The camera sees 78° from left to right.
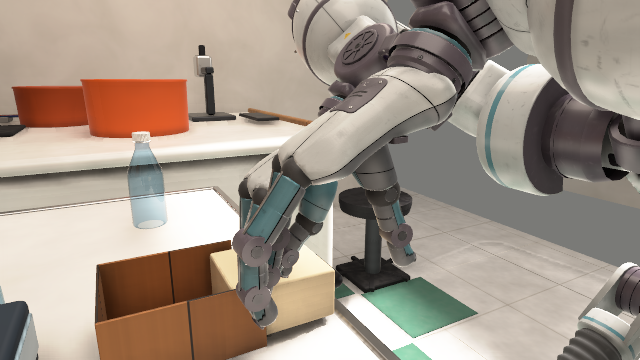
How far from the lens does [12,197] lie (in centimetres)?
125.2

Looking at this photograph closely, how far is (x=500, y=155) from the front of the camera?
68.3 cm

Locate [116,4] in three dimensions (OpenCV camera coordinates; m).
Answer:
(-1.289, -1.111, 2.497)

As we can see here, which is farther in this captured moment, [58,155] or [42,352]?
[58,155]

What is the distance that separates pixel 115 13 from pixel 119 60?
0.286 m

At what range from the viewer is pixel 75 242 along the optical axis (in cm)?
76.3

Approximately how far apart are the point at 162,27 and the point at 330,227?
184.1cm

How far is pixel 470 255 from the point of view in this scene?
2668 mm

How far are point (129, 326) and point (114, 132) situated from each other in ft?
4.860

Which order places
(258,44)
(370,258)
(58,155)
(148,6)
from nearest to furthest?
(58,155)
(370,258)
(148,6)
(258,44)

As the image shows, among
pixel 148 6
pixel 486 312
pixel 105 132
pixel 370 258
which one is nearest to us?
pixel 105 132

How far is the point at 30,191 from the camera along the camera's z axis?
50.05 inches

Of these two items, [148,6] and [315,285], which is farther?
[148,6]

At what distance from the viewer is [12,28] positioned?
89.97 inches

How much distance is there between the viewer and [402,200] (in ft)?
7.207

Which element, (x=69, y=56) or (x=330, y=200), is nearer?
(x=330, y=200)

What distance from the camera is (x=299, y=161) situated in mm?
269

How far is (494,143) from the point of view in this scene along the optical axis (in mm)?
686

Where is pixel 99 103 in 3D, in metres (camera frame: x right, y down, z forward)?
(-0.916, -0.318, 1.637)

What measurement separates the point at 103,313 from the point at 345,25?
0.452 meters

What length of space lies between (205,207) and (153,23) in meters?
2.148

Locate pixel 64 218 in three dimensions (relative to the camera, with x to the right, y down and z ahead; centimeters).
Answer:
(-57.8, 8.7, 89.2)

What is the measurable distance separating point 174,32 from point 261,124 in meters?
1.099
